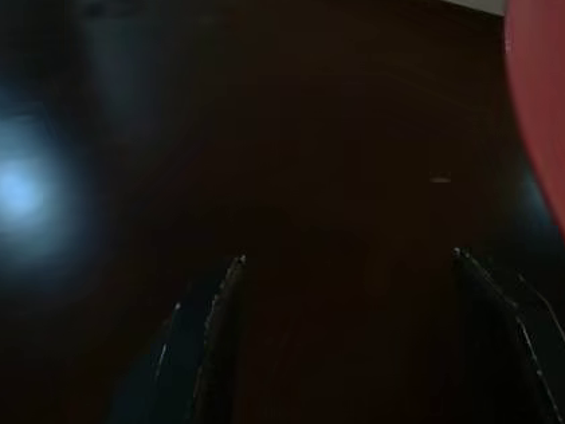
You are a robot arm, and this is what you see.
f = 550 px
Compare the depth of the surface at (529, 366) and the surface at (235, 266); which is closer to the camera?

surface at (529, 366)

Depth of the surface at (511, 298) from the viewer in millimeters? Digits only.

79

Let me know whether the surface at (112, 413) is farther from the camera than 50 millimetres. Return a boolean.

True

Looking at this photo, what's the depth of the surface at (466, 289) in millimeters? Digits only.

84

distance camera the surface at (159, 393)
Give it in millimeters. Digits only.

72

